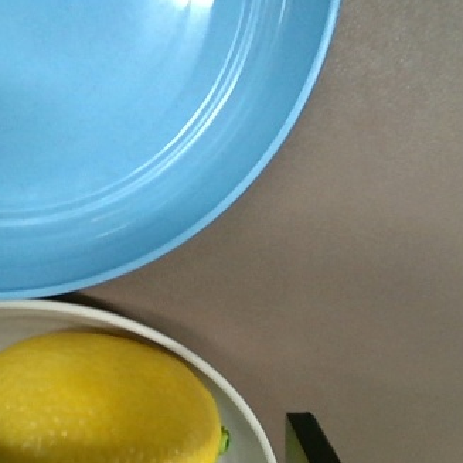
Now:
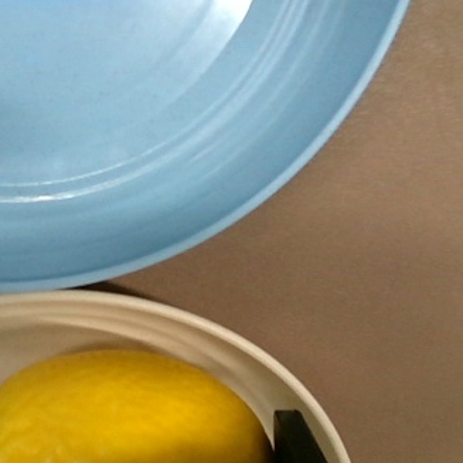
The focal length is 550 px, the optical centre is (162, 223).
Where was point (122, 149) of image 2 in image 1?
[87, 183]
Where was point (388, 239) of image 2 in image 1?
[319, 262]
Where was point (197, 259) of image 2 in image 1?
[152, 274]
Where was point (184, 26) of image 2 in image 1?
[142, 82]
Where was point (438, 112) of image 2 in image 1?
[363, 155]
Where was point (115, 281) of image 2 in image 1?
[84, 288]
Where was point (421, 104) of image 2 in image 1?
[348, 148]
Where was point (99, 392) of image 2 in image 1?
[57, 381]
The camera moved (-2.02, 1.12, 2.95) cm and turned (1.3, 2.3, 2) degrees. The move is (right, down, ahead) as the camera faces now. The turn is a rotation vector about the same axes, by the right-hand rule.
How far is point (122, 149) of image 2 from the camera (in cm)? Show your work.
In image 1: (87, 183)
Lens distortion: small
Corrected for the turn = (87, 183) rotated by (-1.3, -2.3, -2) degrees = (63, 198)
Disparity in x = 63 − 122 = -59 px
Pixels from centre = 63 − 162 = -99 px
Depth = (focal length × move right − pixels from centre × move ahead) / disparity = (550 × (-2.02) − (-99) × 2.95) / (-59) = (-1111 − (-292.05)) / (-59) = -818.95 / (-59) = 13.9 cm
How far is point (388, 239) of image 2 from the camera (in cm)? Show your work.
In image 1: (319, 262)
Lens distortion: small
Corrected for the turn = (319, 262) rotated by (-1.3, -2.3, -2) degrees = (297, 269)
Disparity in x = 297 − 388 = -91 px
Pixels from centre = 297 − 162 = 135 px
Depth = (focal length × move right − pixels from centre × move ahead) / disparity = (550 × (-2.02) − 135 × 2.95) / (-91) = (-1111 − 398.25) / (-91) = -1509.25 / (-91) = 16.6 cm
